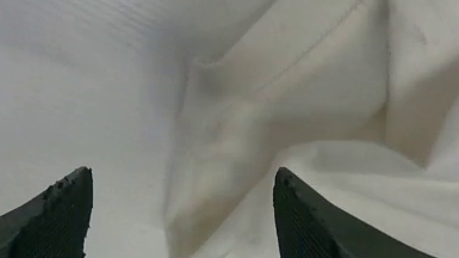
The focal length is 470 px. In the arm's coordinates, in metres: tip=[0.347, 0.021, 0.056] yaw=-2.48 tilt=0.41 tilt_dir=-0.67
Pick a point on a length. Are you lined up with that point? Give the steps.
Length: at (292, 110)
Spot straight below the gripper: (194, 134)
Gap right in the picture ≈ 0.039 m
Gap up in the picture ≈ 0.013 m
Picture right, in the arm's axes = (cos(yaw), sin(yaw)) = (cos(-2.48), sin(-2.48)) = (-0.789, -0.614)
Picture up, in the arm's axes = (-sin(yaw), cos(yaw)) = (0.614, -0.789)
Move = gap right · picture right + gap up · picture up = 0.039 · (-0.789, -0.614) + 0.013 · (0.614, -0.789) = (-0.023, -0.034) m
Goal = tip + move = (0.347, 0.021) + (-0.023, -0.034) = (0.324, -0.013) m
Length of the move = √((-0.023)² + (-0.034)²) = 0.041 m
Lined up (within 0.02 m)? 0.041 ≥ 0.02, so no
